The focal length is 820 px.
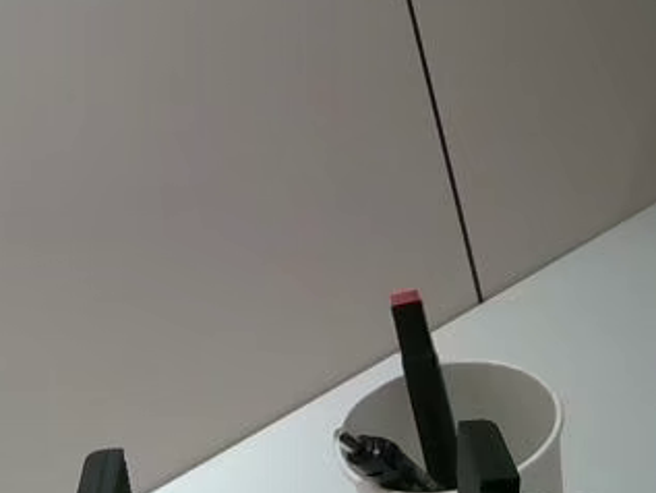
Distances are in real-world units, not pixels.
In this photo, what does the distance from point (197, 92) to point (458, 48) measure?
20.4 centimetres

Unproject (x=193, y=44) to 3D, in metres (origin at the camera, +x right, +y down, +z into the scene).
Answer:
(-0.082, -0.123, 0.484)

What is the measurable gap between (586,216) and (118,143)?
0.399 meters

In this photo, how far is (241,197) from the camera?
52.2 centimetres

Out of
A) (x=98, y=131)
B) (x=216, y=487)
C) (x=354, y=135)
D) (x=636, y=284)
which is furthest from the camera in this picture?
(x=636, y=284)

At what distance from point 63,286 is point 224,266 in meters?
0.105

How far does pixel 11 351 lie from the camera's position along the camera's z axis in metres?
0.463

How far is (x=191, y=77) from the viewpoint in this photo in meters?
0.488

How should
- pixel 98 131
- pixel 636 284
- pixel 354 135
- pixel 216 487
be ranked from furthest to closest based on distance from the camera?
pixel 636 284 > pixel 354 135 > pixel 216 487 > pixel 98 131

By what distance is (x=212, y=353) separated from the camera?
0.533 m

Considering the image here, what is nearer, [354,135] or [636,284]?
[354,135]

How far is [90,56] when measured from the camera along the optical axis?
0.453 metres

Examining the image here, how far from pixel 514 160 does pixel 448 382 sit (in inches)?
12.56

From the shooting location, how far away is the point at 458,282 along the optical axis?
63.1 centimetres

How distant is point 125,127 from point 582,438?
31.5 centimetres

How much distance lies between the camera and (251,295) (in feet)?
1.771

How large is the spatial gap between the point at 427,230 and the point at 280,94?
0.158 meters

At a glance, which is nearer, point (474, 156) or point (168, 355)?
point (168, 355)

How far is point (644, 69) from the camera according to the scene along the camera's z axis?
27.04 inches

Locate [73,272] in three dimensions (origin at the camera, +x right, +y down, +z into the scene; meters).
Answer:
(-0.151, 0.015, 0.474)

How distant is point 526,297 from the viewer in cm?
63.1

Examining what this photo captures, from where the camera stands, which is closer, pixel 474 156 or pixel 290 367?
pixel 290 367

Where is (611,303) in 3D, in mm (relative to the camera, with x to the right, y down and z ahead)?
(198, 39, 594)
